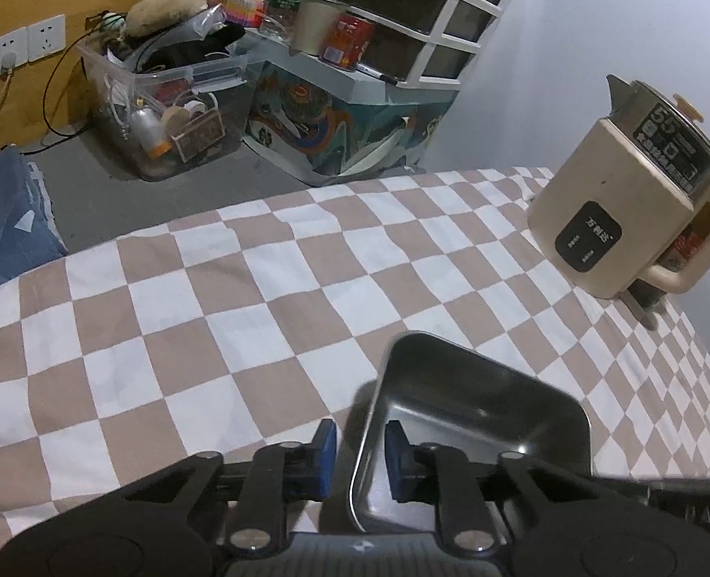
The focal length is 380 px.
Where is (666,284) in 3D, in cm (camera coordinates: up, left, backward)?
(1.9, -33.3, -30.7)

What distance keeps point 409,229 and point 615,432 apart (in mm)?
241

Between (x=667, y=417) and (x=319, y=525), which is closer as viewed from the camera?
(x=319, y=525)

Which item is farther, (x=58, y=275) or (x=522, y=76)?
(x=522, y=76)

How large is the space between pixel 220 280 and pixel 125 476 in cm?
12.6

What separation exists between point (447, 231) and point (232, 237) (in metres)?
0.179

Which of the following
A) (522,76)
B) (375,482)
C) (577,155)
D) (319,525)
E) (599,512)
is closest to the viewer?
(599,512)

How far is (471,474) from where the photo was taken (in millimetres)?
80

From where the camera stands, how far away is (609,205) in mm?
287

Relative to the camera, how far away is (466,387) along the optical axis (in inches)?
7.97

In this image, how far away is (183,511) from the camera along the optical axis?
0.059 m

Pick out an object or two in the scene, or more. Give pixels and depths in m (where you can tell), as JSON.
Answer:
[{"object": "patterned box", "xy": [333, 122], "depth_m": 0.559}, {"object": "clear storage box", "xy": [170, 107]}, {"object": "square stainless steel bowl", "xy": [480, 417], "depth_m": 0.205}, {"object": "cream electric kettle", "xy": [633, 209], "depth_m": 0.273}, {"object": "checkered cloth", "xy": [262, 275], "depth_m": 0.234}]

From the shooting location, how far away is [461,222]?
13.29 inches

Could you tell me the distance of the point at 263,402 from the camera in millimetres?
183

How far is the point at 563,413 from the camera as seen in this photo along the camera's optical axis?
188 millimetres

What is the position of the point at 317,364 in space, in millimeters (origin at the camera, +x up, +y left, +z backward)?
(-42, 21, -206)

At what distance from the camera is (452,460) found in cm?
8.8

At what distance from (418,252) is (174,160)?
0.475 m
